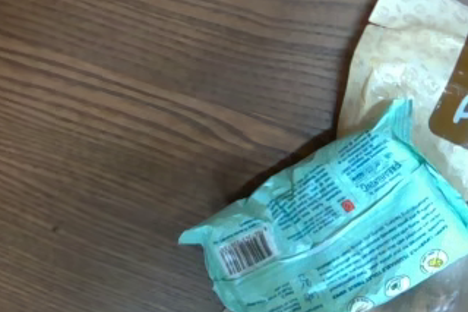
[request] longest dimension the teal packet
[reply] 11.3 cm
[request] Do you know how wide the teal packet is?
[reply] 7.3 cm
